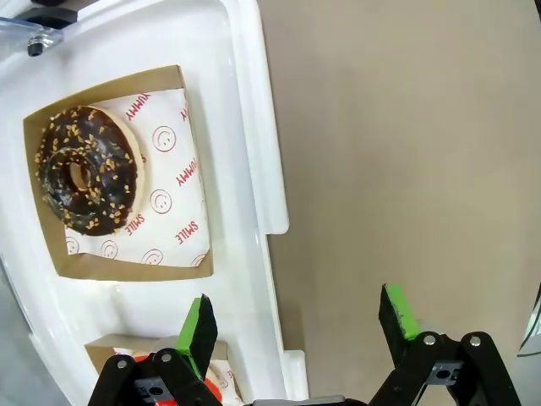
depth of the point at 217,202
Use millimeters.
209 mm.
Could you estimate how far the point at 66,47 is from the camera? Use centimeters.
18.2 cm.
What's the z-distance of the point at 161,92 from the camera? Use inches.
7.5 in.
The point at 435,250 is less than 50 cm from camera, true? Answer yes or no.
Yes.
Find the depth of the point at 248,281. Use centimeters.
22.1 cm.
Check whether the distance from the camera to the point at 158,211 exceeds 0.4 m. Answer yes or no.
No.
